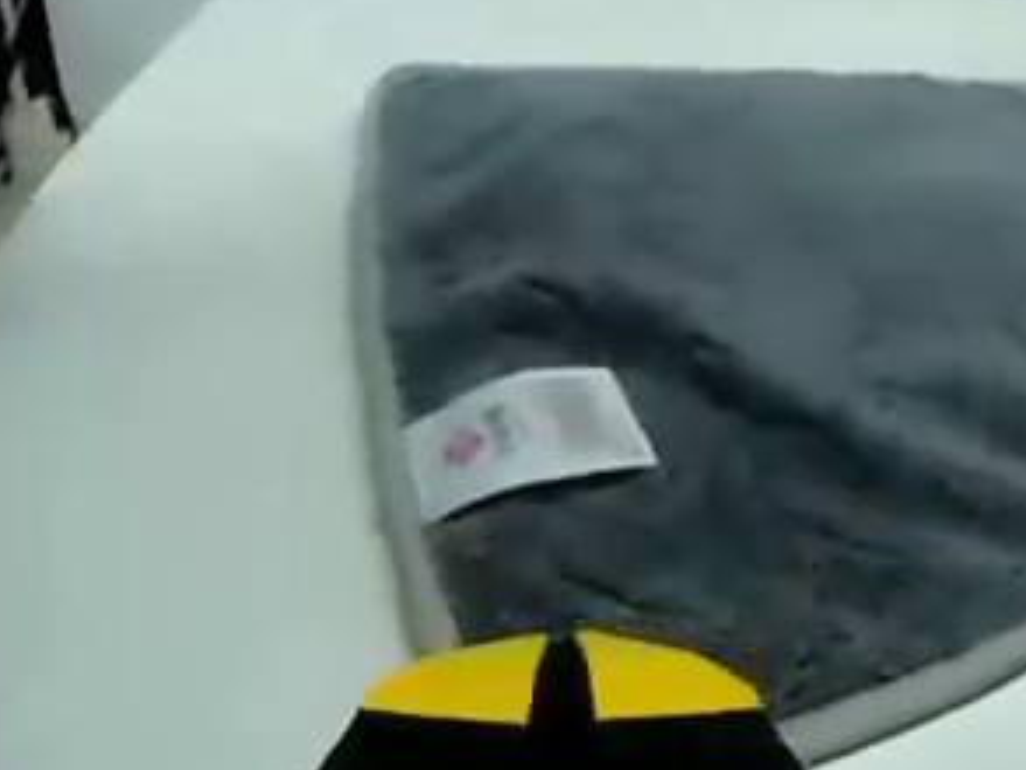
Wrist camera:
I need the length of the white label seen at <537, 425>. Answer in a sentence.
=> Taking its longest dimension, the white label seen at <537, 425> measures about 5.1 cm.
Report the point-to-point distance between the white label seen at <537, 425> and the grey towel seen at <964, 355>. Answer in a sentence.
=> The grey towel seen at <964, 355> lies at a distance from the white label seen at <537, 425> of about 12.4 cm.
